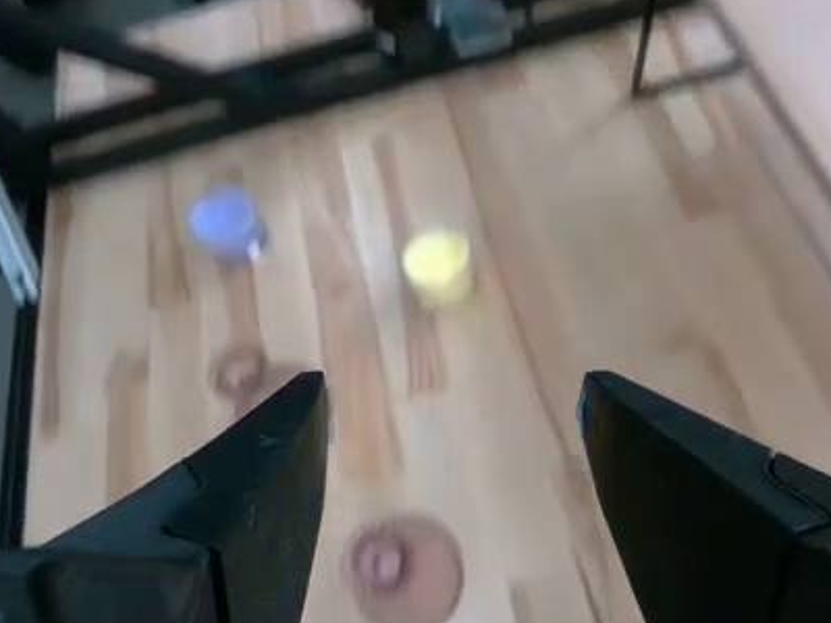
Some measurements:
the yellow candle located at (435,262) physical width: 44 millimeters
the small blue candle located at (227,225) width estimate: 47 millimeters
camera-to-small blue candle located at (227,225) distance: 517 millimeters
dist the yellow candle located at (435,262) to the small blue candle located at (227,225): 166 millimeters
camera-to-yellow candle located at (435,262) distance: 469 millimeters
